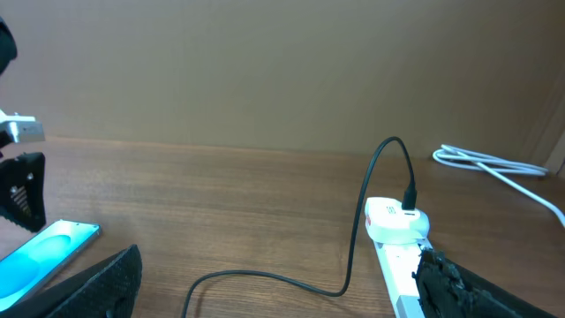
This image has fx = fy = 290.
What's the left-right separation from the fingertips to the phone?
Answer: left by 272 millimetres
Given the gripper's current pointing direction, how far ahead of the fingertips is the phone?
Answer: 169 millimetres
